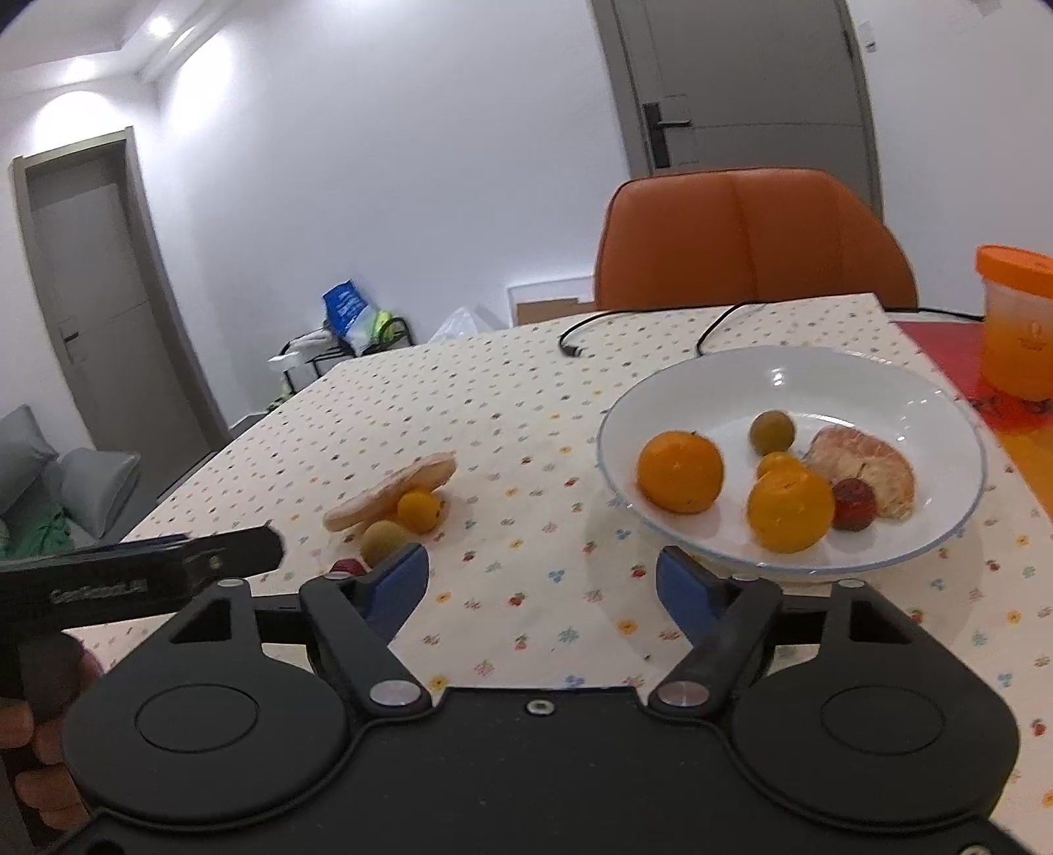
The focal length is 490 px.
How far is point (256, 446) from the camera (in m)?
0.45
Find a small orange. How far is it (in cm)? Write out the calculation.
Pixel: (678, 467)
Edges: (637, 472), (723, 472)
Apparent size = 723 − 637 = 86 px
Physical size ≈ 4.1 cm
Distance from the camera = focal length × physical size ÷ apparent size = 490 × 4.1 ÷ 86 = 23.4 cm
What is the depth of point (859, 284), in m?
0.56
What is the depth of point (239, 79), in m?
1.52
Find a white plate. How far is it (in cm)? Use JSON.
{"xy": [715, 396], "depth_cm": 29.5}
